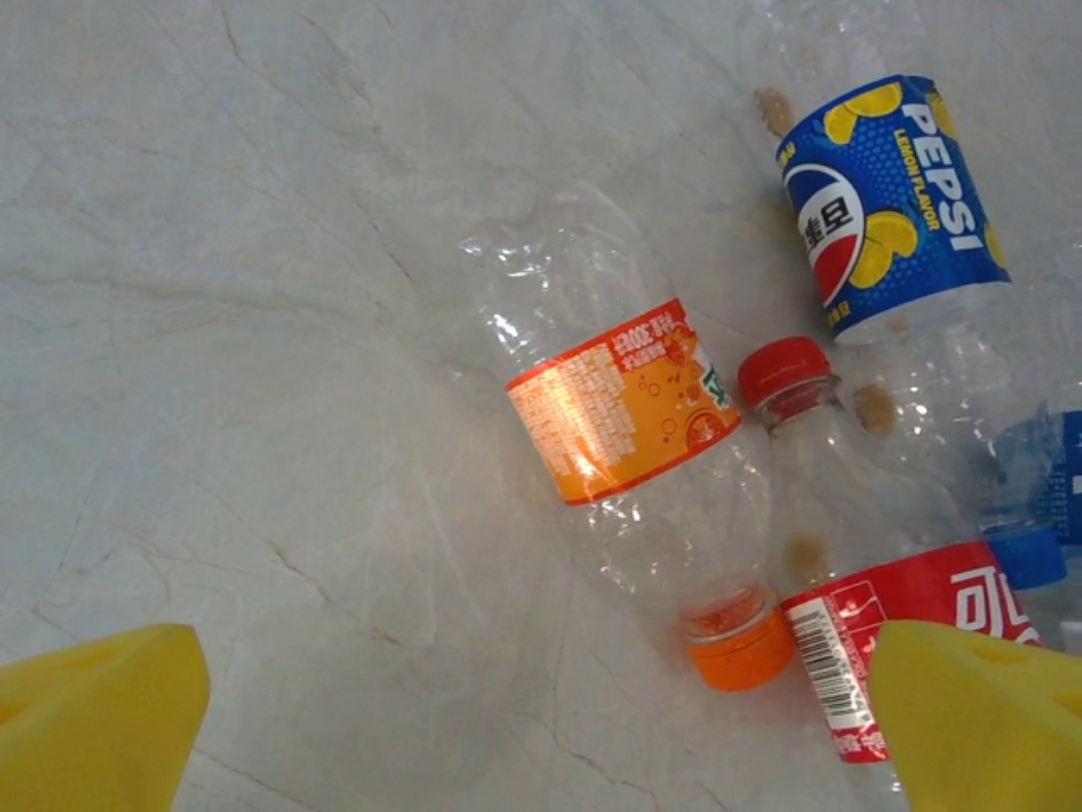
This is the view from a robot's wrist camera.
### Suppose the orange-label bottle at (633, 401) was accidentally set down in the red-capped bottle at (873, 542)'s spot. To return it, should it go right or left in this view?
Left.

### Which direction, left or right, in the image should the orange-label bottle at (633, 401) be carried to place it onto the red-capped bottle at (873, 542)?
Right.

